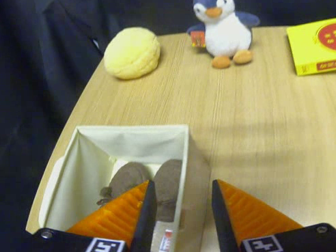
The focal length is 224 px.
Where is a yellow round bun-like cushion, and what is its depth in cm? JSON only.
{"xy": [132, 53], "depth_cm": 58.2}
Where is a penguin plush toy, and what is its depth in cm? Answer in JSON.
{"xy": [223, 26], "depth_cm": 53.4}
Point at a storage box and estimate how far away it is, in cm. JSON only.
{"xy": [92, 160], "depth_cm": 37.5}
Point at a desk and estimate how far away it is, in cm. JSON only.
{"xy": [297, 146], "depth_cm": 38.9}
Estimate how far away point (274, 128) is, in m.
0.430
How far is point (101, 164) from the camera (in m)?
0.398
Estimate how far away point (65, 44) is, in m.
0.960
